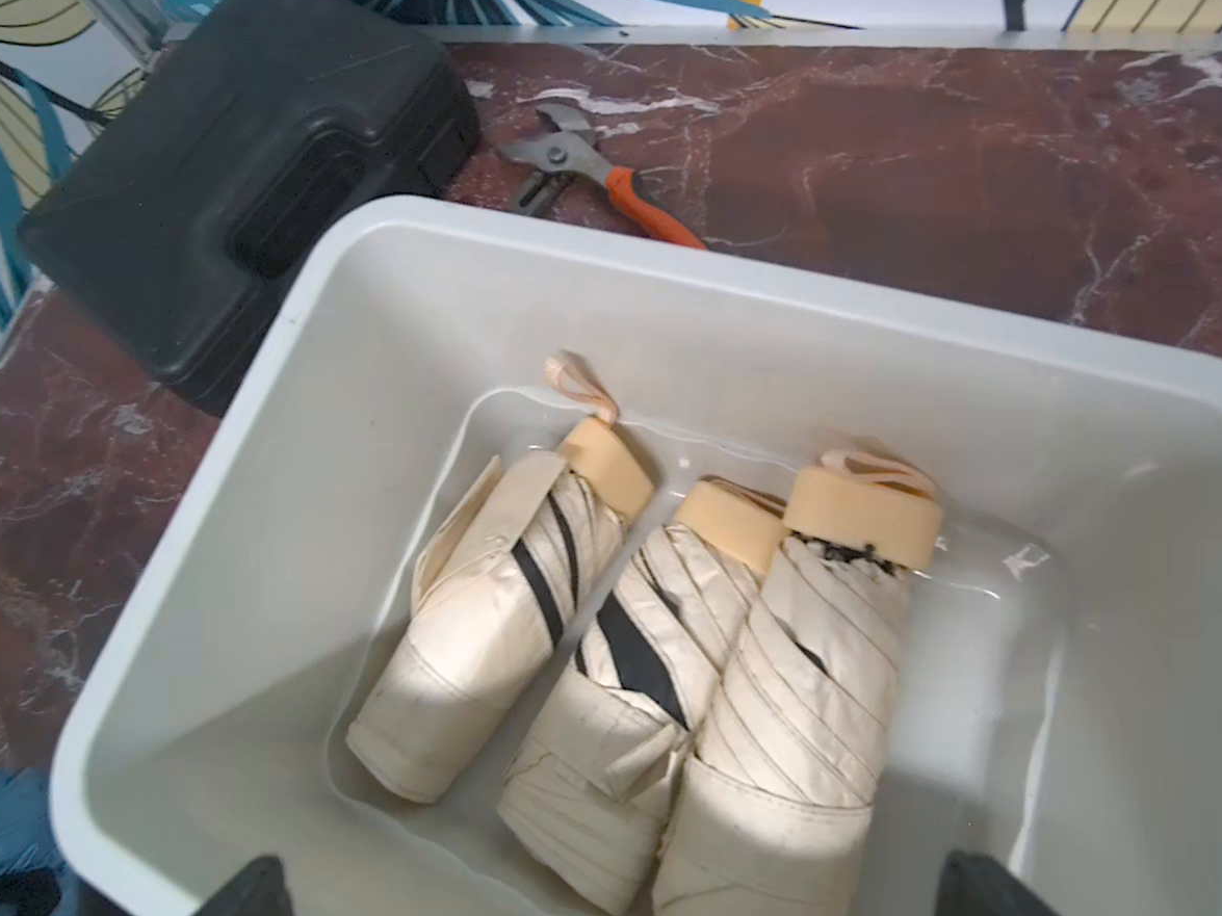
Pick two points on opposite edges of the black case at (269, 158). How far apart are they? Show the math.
True size ≈ 22.6 cm
Edges: (107, 330), (397, 24)
Apparent size = √((397 - 107)² + (330 - 24)²) = 422 px
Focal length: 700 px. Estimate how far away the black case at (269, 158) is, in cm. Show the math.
Depth = focal length × true size / apparent size = 700 × 22.6 / 422 = 37.5 cm
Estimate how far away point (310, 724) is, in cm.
28.9
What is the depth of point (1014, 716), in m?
0.257
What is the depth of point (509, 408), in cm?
33.6
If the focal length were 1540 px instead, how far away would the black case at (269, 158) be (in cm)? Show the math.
Depth = focal length × true size / apparent size = 1540 × 22.6 / 422 = 82.5 cm
